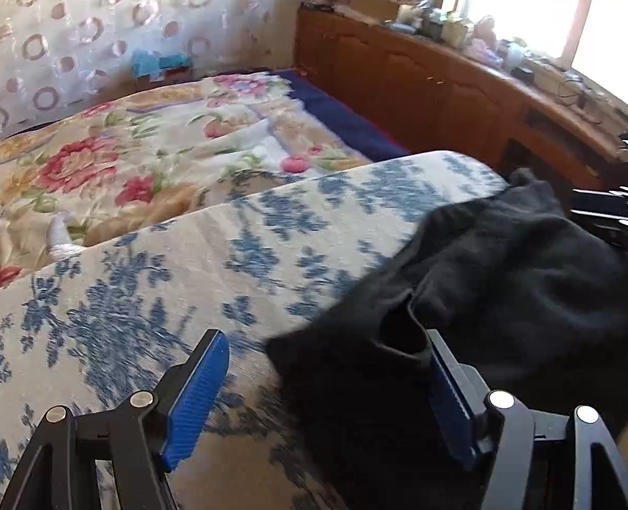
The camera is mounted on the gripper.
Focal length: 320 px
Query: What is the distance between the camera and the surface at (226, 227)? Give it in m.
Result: 0.196
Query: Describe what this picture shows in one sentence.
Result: A gripper with blue pads is near a crumpled dark cloth on blue-and-white floral fabric, with a flowery bedcover and a wooden cabinet behind.
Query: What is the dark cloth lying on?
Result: A white fabric surface with blue flowers
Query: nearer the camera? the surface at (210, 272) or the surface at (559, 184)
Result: surface at (210, 272)
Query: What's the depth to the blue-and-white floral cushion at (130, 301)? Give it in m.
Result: 0.153
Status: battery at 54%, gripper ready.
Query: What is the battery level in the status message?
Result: The battery is at 54%.
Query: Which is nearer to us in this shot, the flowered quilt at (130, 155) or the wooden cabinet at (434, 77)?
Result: flowered quilt
